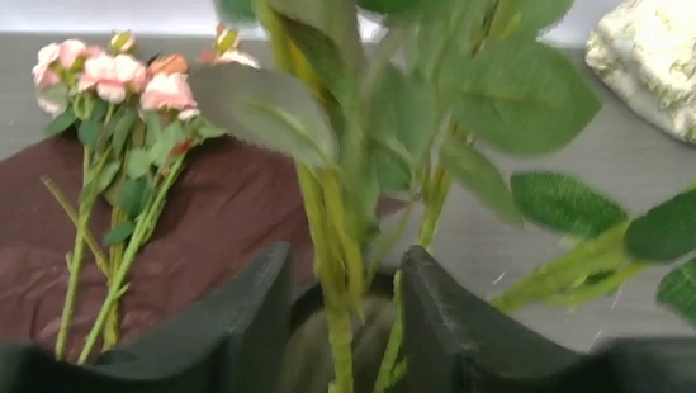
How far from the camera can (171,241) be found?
47.1 centimetres

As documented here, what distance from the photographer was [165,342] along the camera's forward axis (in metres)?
0.081

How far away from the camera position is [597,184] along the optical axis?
49.1 centimetres

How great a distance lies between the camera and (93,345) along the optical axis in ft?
1.338

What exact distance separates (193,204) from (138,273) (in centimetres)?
7.8

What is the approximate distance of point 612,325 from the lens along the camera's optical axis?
40.8 cm

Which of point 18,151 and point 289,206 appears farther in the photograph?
point 18,151

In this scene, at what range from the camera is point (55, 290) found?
447 mm

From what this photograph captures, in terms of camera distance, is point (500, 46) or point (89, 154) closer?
point (500, 46)

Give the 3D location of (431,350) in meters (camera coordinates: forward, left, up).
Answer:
(0.103, -0.016, -0.029)

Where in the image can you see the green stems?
(336, 312)

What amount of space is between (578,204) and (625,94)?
0.474m

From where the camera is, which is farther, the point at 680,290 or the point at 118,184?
the point at 118,184

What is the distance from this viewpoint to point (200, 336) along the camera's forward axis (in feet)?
0.274

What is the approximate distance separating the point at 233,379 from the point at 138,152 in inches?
18.31

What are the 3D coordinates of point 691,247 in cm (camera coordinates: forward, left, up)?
(11.4, -7.3, -1.1)

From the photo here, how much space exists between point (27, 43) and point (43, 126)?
0.540 ft

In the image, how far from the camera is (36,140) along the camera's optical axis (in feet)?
1.846
